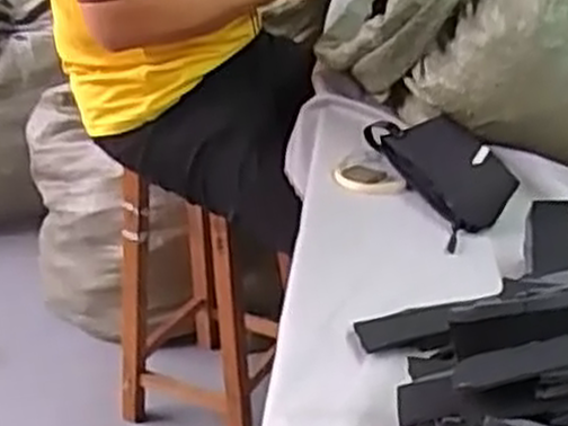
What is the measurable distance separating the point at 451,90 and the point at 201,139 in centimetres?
43.1

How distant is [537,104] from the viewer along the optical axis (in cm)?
93.9

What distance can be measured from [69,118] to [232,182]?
2.815 feet

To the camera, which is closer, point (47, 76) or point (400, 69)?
point (400, 69)

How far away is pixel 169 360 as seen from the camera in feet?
6.29

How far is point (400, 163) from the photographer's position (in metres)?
1.00

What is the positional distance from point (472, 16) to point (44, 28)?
1624 mm

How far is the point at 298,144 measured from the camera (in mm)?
1211

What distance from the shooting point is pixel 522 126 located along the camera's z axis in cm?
96.2

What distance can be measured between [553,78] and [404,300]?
32.9 centimetres

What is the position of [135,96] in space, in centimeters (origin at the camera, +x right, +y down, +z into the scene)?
(-20.3, -16.3, 131.4)

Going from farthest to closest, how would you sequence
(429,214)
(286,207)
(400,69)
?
(286,207) > (400,69) > (429,214)

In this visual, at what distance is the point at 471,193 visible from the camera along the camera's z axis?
0.95 m

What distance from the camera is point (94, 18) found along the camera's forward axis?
1.27 metres

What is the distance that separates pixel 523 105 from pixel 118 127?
0.64 metres

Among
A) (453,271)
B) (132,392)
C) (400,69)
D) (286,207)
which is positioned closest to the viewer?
(453,271)

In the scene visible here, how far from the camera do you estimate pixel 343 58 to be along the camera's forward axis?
3.612 feet

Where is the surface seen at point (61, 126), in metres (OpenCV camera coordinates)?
(-0.463, -0.180, 2.004)

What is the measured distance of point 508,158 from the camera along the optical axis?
3.239ft

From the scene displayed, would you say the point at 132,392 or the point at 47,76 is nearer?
the point at 132,392

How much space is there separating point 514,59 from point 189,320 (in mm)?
1100

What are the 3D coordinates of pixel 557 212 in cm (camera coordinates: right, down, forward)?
(25.6, -0.1, 80.7)
